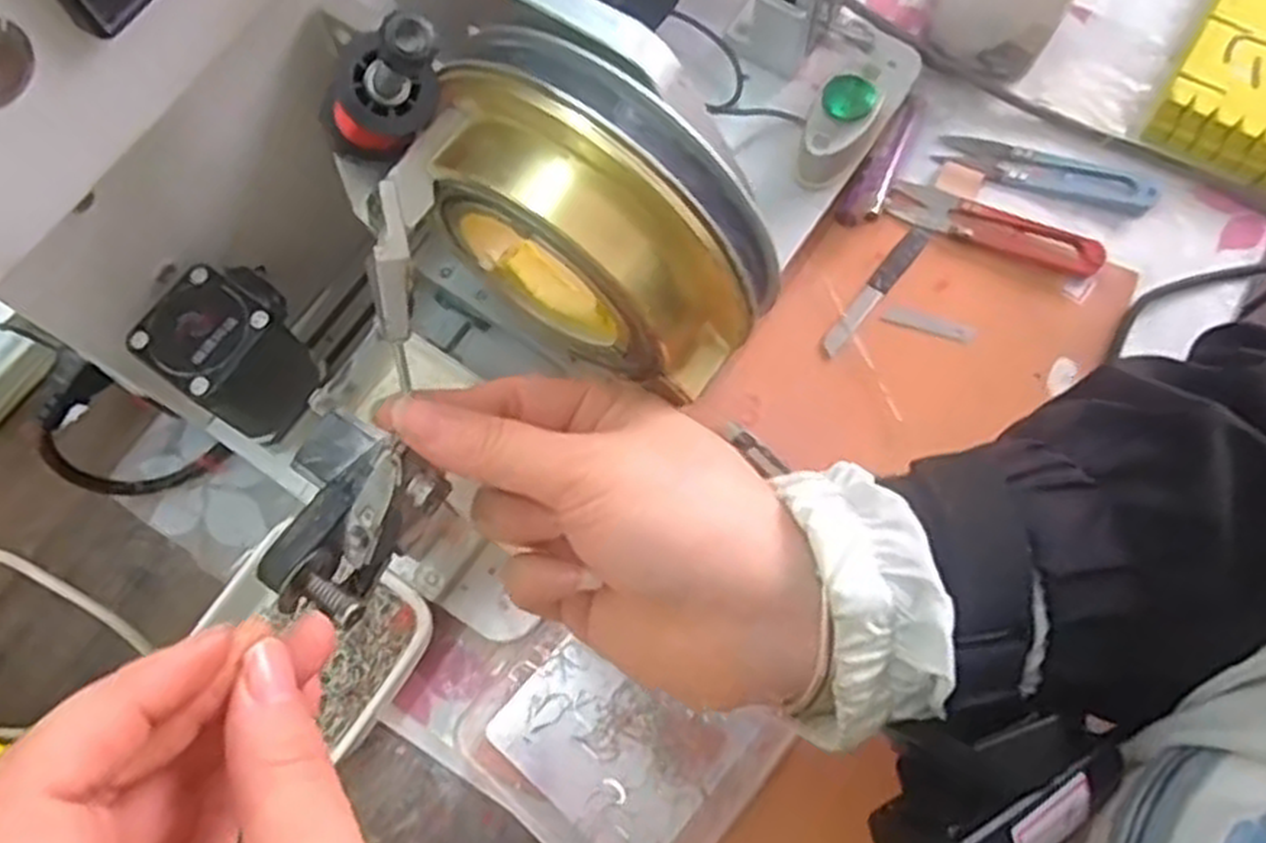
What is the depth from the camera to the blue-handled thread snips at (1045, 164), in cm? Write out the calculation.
Edges: (942, 150), (1156, 199)
Actual size across the view ~ 10.7 cm
Size in pixels = sqrt((1156 - 942)**2 + (199 - 150)**2) = 220 px
Focal length ~ 900 px
Depth = focal length * actual size / size in pixels = 900 * 10.7 / 220 = 43.8 cm
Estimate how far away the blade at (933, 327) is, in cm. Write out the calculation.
Edges: (883, 312), (973, 337)
Actual size across the view ~ 4.4 cm
Size in pixels = sqrt((973 - 883)**2 + (337 - 312)**2) = 93 px
Depth = focal length * actual size / size in pixels = 900 * 4.4 / 93 = 42.6 cm
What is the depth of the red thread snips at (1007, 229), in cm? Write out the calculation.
Edges: (886, 194), (1102, 266)
Actual size across the view ~ 10.8 cm
Size in pixels = sqrt((1102 - 886)**2 + (266 - 194)**2) = 228 px
Depth = focal length * actual size / size in pixels = 900 * 10.8 / 228 = 42.6 cm
